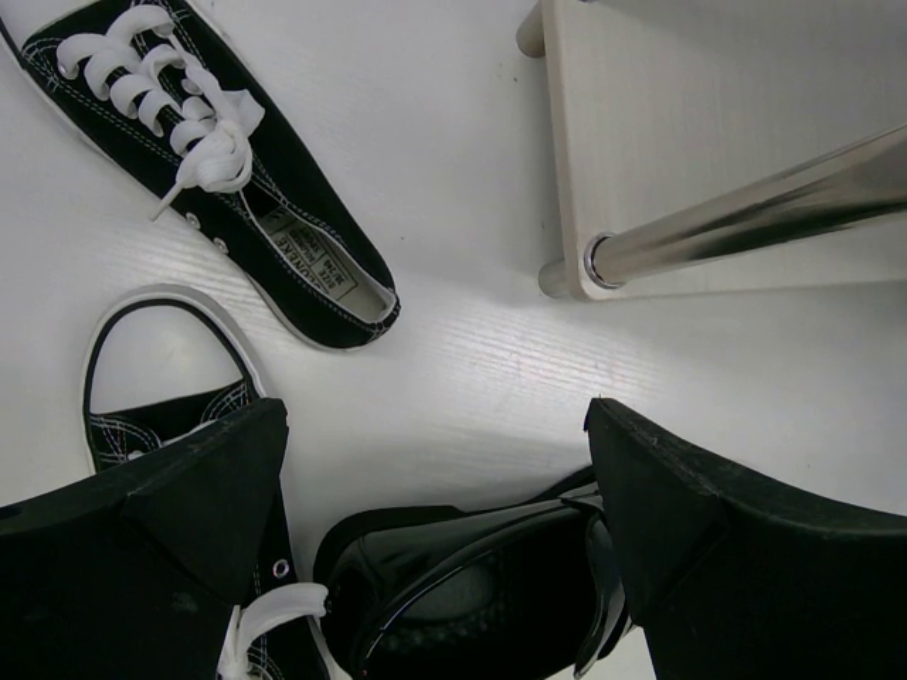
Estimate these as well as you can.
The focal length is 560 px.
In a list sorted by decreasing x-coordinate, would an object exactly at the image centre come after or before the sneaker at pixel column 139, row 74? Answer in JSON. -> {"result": "before"}
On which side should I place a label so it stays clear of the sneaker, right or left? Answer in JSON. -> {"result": "right"}
